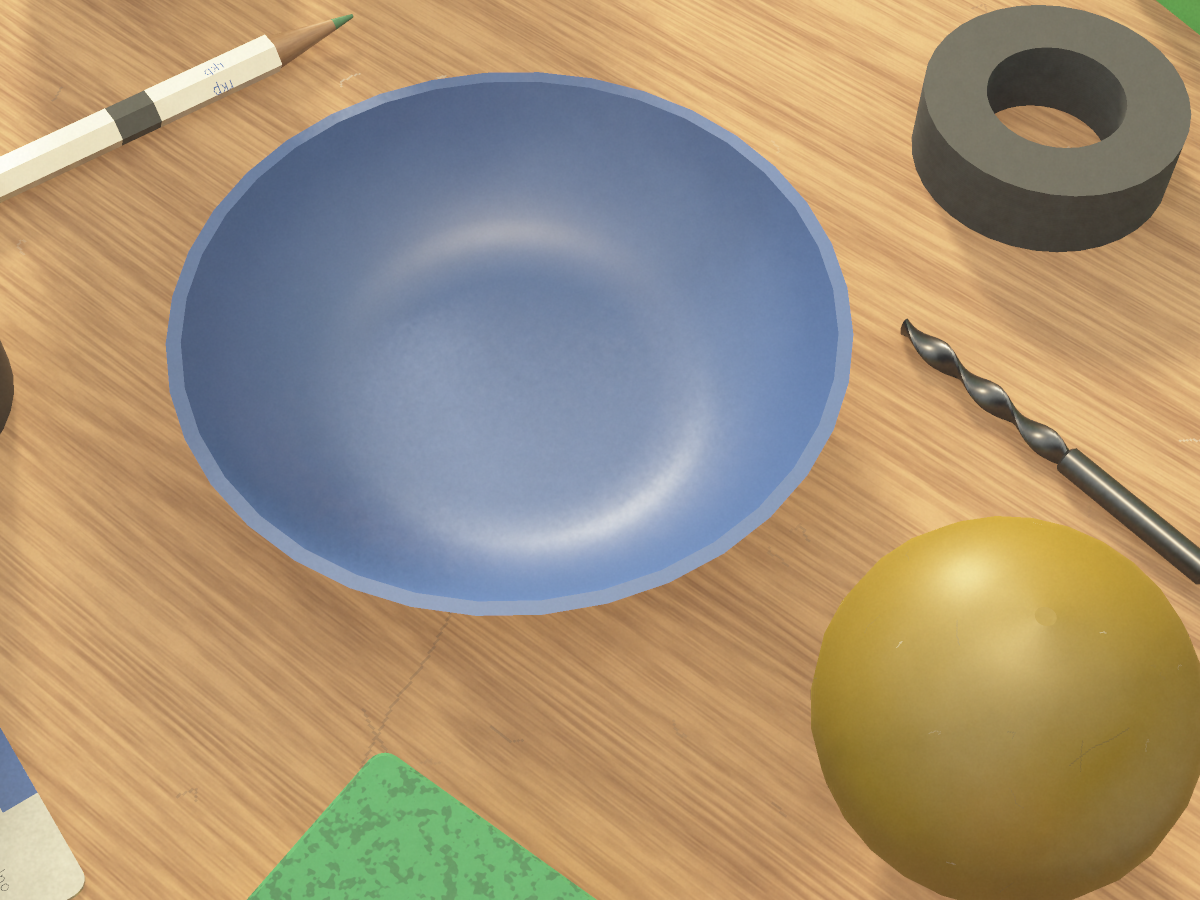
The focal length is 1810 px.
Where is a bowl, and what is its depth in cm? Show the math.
Pixel: (509, 343)
Edge pixels: (166, 351), (852, 336)
Size in the image = sqrt((852 - 166)^2 + (351 - 336)^2) = 686 px
Physical size ≈ 13.7 cm
Depth = focal length * physical size / size in the image = 1810 * 13.7 / 686 = 36.1 cm
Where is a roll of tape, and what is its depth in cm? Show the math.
Pixel: (1069, 80)
Edge pixels: (920, 99), (1178, 157)
Size in the image = sqrt((1178 - 920)^2 + (157 - 99)^2) = 264 px
Physical size ≈ 5.9 cm
Depth = focal length * physical size / size in the image = 1810 * 5.9 / 264 = 40.5 cm
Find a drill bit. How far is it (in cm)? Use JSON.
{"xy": [1065, 458], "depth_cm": 37.6}
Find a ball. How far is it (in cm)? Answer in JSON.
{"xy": [1008, 711], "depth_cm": 28.1}
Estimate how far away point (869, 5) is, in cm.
46.0
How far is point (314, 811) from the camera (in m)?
0.337
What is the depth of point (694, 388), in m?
0.387
